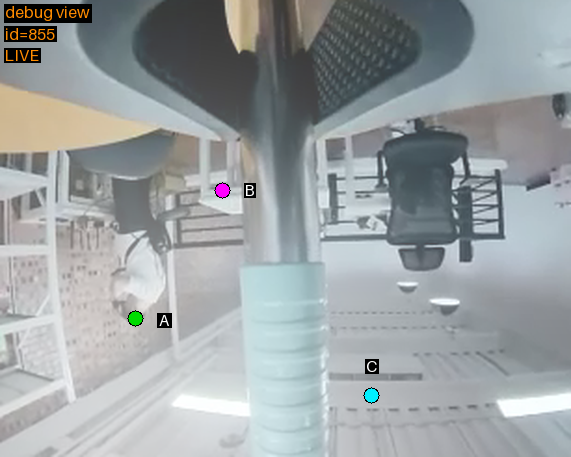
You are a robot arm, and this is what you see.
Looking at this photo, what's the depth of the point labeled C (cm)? Around 296 cm
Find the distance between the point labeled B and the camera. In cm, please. Around 180 cm
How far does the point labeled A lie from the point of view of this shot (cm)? Around 195 cm
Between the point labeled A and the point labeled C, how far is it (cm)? Around 278 cm
